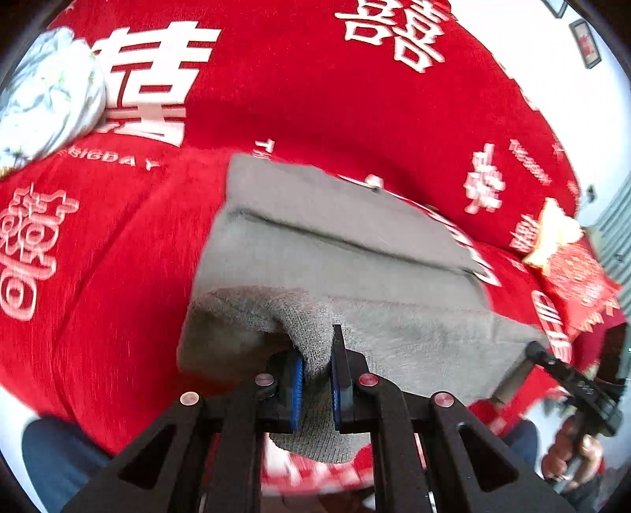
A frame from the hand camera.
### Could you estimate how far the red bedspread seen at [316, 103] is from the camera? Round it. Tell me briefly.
Looks like 38 cm.

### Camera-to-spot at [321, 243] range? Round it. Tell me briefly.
Roughly 26 cm from the viewpoint.

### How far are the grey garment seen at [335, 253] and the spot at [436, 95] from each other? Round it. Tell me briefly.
About 47 cm.

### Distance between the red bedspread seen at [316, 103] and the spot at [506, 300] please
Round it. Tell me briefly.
~59 cm

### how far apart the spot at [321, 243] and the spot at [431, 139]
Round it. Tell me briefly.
Best guess: 40 cm.

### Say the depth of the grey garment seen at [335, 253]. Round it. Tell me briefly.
Roughly 26 cm from the viewpoint.

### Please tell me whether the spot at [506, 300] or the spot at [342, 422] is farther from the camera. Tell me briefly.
Looks like the spot at [506, 300].

